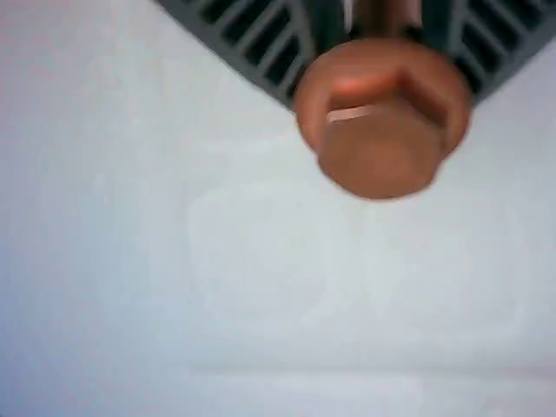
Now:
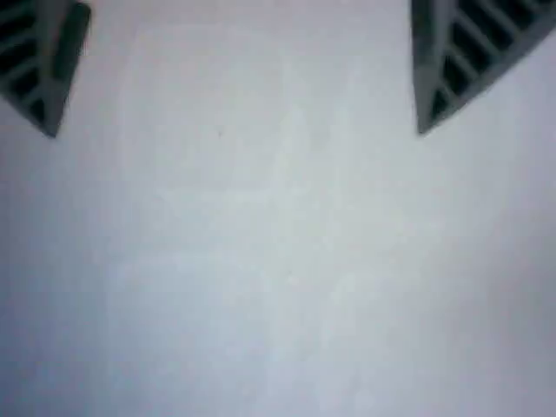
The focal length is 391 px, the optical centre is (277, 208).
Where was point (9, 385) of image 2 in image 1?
out of view
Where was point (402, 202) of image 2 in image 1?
[200, 350]
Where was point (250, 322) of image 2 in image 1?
out of view
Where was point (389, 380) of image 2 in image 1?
out of view
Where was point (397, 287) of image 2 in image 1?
out of view
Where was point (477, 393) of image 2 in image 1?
out of view
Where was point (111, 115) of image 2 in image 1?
out of view
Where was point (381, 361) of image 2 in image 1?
out of view
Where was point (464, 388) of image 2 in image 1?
out of view
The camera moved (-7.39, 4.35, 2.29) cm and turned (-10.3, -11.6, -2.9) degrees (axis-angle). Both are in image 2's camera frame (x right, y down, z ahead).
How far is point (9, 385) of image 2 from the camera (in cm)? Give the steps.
Match in image 1: out of view, so can't triangulate
Depth ≈ 27.2 cm
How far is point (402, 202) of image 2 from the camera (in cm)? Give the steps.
Match in image 1: (200, 350)
Lens distortion: small
Corrected for the turn = (200, 350) rotated by (10.3, 11.6, 2.9) degrees = (277, 271)
Shift in x = 277 − 402 = -125 px
Pixels from centre = 277 − 277 = 0 px
Depth = (focal length × move right − pixels from centre × move ahead) ÷ shift = (391 × (-7.39) − 0 × 2.29) ÷ (-125) = (-2889.49 − 0) ÷ (-125) = -2889.49 ÷ (-125) = 23.1 cm
